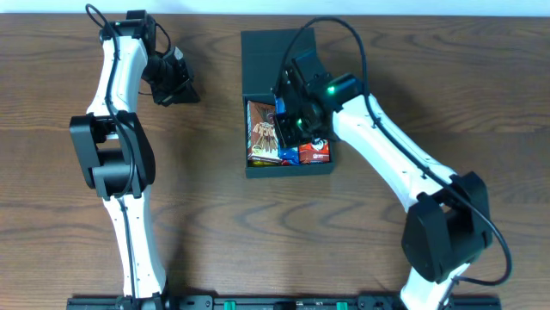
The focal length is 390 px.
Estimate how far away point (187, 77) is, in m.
0.823
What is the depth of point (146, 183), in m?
0.605
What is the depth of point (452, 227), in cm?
48.2
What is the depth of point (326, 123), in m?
0.594
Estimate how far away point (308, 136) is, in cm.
71.3
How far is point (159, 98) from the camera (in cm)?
84.7
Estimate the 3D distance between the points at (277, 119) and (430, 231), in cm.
36.5
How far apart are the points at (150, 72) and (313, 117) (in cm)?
36.8
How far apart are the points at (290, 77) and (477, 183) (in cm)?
34.3
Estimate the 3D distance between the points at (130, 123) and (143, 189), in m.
0.114
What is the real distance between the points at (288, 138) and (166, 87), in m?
0.292
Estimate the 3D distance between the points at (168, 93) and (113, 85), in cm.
23.8
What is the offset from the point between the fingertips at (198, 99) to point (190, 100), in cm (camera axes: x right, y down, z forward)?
-1.3, 0.7, -3.3
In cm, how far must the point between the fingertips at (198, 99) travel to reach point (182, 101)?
6.3
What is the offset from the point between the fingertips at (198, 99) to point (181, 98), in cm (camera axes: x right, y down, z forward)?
-2.6, 0.7, -6.1
